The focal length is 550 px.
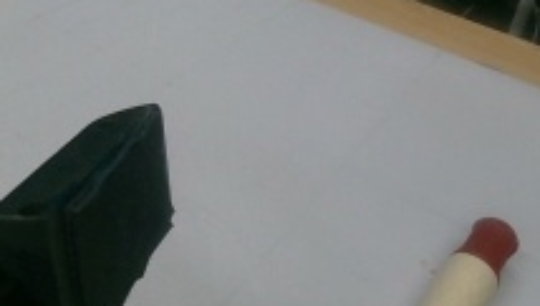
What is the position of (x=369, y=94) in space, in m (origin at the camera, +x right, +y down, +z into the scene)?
(0.063, -0.036, 0.338)

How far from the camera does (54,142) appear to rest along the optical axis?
0.295 m

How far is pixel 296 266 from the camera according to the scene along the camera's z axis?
0.795 ft

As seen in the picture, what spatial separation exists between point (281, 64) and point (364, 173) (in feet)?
0.350

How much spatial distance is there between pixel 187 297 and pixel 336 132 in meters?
0.127

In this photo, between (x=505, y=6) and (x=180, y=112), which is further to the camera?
(x=505, y=6)

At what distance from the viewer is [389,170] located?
28.8 centimetres

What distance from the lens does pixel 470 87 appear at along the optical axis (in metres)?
0.350

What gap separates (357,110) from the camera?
1.070 ft

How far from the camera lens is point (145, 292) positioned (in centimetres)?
23.2

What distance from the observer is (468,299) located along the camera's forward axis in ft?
0.688

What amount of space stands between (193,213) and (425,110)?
0.513ft

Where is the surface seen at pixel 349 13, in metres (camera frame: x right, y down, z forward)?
(0.067, -0.116, 0.447)

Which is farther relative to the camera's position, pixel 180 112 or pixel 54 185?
pixel 180 112

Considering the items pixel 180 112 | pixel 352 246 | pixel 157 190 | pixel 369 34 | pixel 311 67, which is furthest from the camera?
pixel 369 34

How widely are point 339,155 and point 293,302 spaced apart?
9.3 cm

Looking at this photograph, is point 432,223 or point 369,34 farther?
point 369,34

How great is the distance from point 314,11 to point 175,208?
0.701 feet

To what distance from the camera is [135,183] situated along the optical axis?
87 mm

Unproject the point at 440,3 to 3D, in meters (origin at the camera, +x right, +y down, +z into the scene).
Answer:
(0.550, -0.480, 1.697)

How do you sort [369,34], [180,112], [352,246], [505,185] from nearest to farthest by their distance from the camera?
[352,246], [505,185], [180,112], [369,34]

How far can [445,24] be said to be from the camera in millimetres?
447

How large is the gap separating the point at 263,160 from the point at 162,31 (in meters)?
0.143
